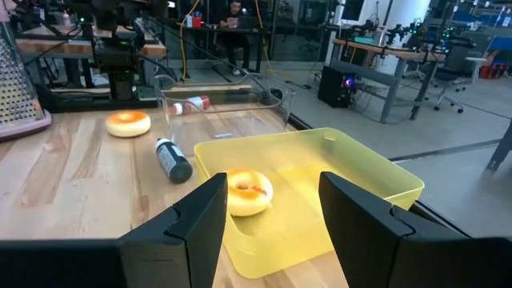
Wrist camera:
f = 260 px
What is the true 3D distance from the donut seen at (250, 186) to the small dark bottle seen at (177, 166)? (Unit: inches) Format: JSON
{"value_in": 4.3}

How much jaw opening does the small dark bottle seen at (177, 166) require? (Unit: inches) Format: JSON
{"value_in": 1.4}

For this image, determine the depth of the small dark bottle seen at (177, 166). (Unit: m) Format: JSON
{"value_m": 0.372}

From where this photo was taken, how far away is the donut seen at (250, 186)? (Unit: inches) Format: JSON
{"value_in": 14.1}

